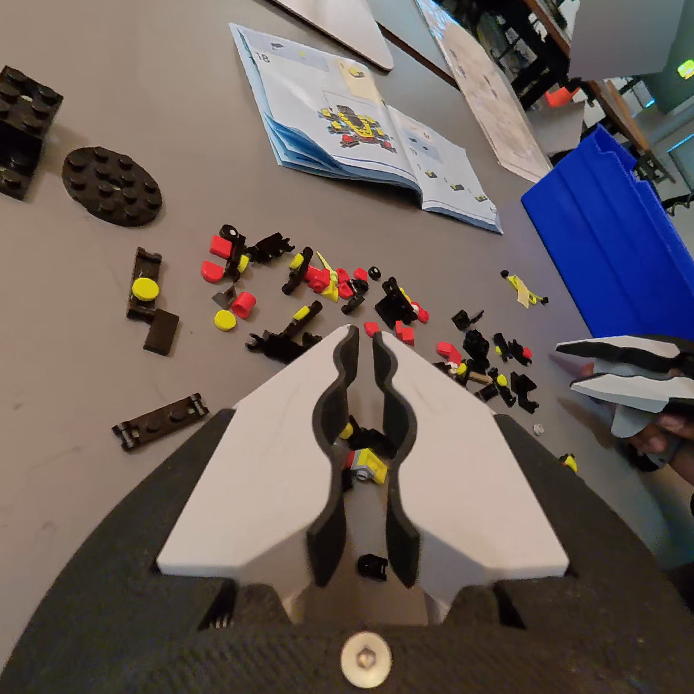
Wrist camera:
Question: Which one is more distant from the lens: the black bracket @ [10, 129] or the blue bin @ [616, 238]?
Answer: The blue bin

Question: How far into the scene is the round black plate @ [111, 186], counting from the camera?
Answer: ~16.4 centimeters

Question: Let me know the depth of the surface at [374, 437].
Answer: ~18.6 centimeters

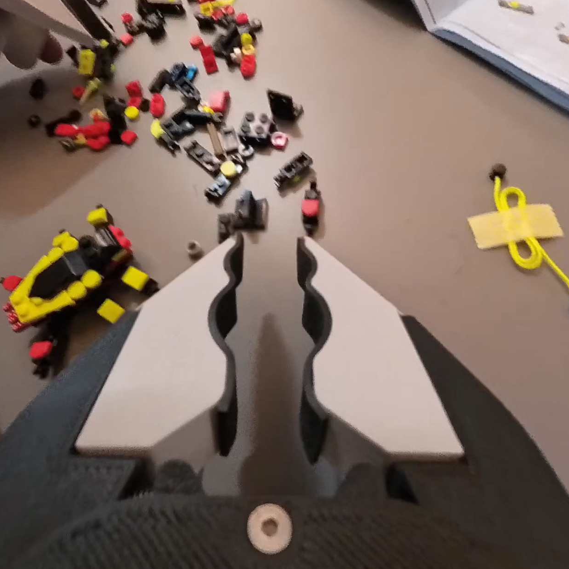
Question: Which one is more distant from the lens: the surface at [122, 468] or the partly built yellow-and-black model @ [69, 279]?
Answer: The partly built yellow-and-black model @ [69, 279]

Question: How far into the scene is the grey table @ [428, 164], counting from the camera?
Answer: ~18.4 centimeters

Question: Let me know the depth of the surface at [558, 509].
Answer: ~5.9 centimeters

